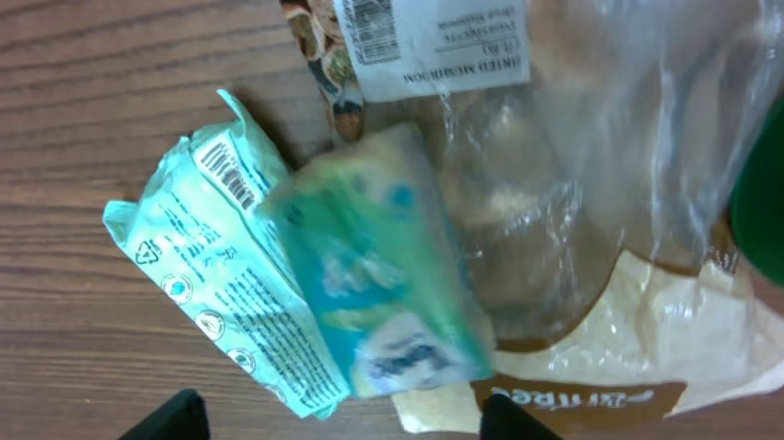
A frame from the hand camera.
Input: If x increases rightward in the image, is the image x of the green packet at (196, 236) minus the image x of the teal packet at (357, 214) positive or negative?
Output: Negative.
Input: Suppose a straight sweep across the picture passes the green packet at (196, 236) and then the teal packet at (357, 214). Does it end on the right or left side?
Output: Right.
